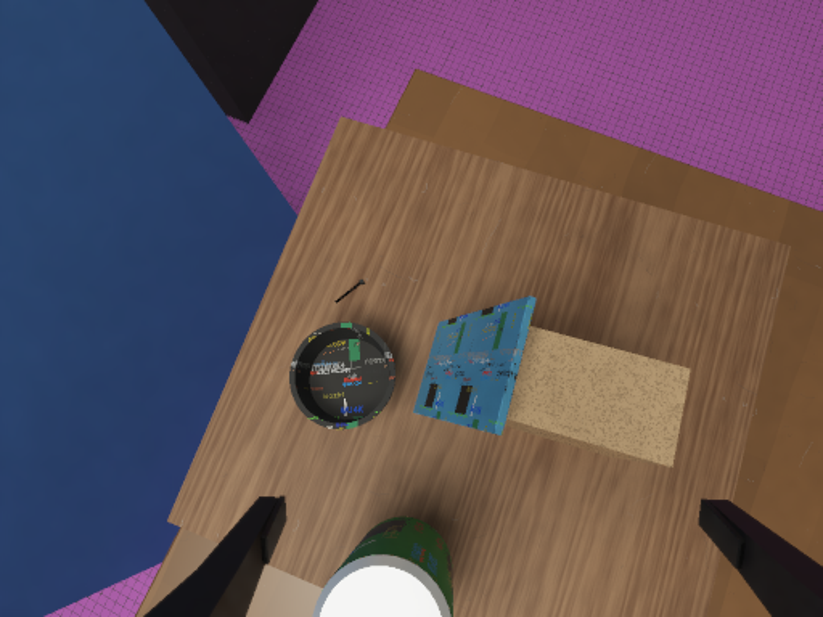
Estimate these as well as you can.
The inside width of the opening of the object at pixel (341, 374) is 6 cm.
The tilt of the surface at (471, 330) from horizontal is 69°.
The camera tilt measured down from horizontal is 76°.
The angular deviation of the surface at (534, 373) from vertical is 90°.
